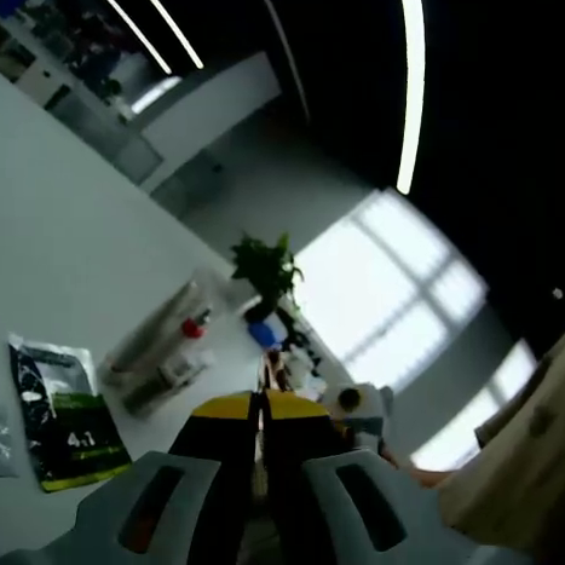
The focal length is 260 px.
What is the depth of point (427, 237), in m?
2.159
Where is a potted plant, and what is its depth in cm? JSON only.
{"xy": [270, 269], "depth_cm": 112.3}
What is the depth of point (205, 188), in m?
3.129
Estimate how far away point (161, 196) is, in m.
3.252
